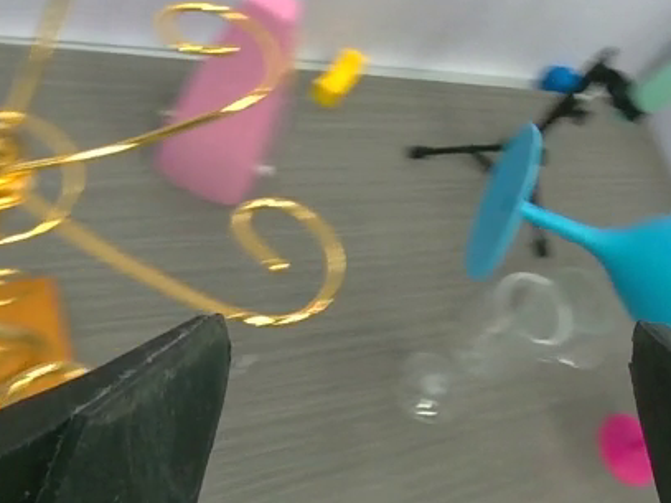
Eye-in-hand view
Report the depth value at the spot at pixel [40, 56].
Approx. 27.1 in
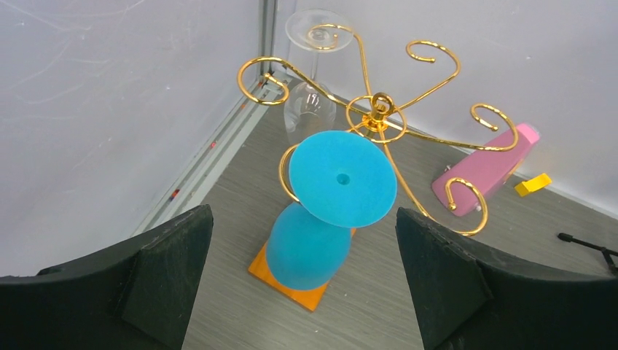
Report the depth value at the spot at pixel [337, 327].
Approx. 19.0 in
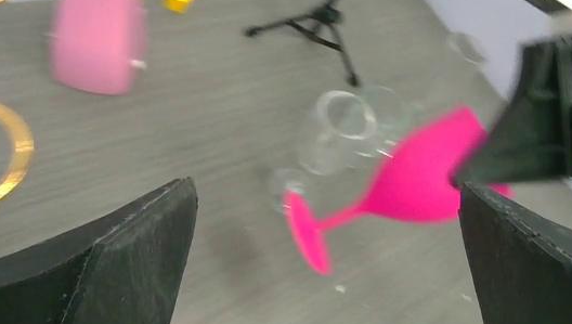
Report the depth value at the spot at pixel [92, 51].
Approx. 21.4 in
